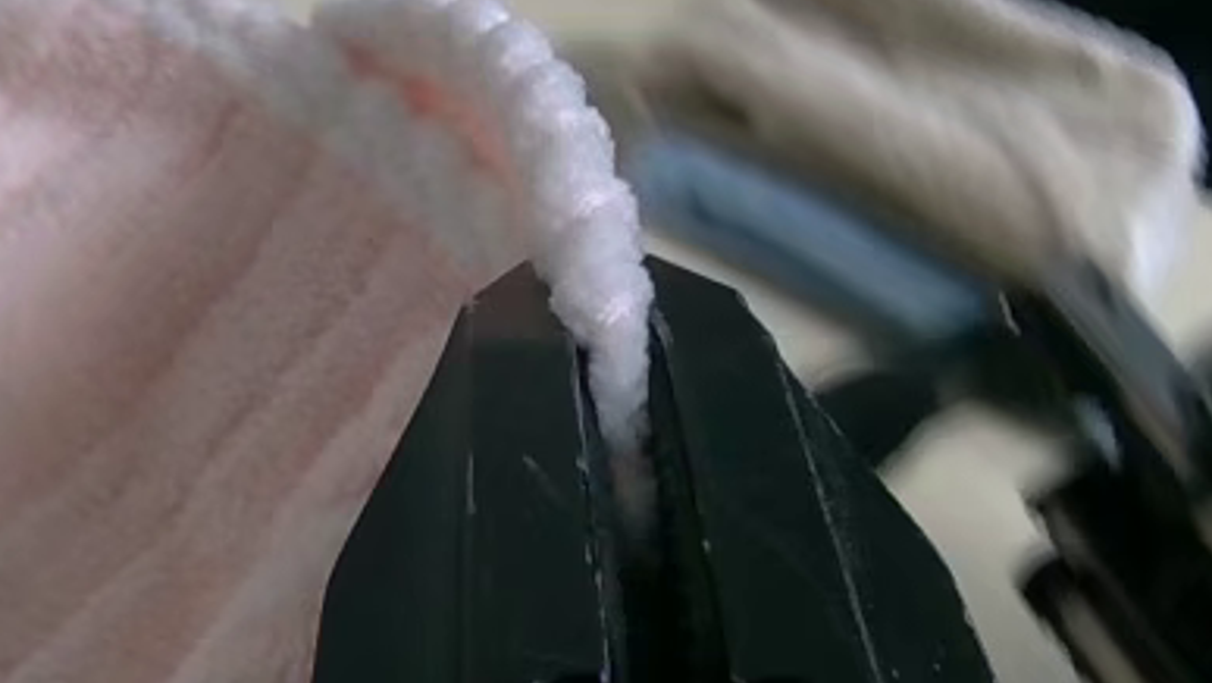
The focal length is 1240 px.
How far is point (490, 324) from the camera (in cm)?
7.6
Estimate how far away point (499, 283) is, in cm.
8.1
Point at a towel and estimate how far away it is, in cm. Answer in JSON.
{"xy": [984, 117], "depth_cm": 38.2}
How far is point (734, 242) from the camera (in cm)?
40.0
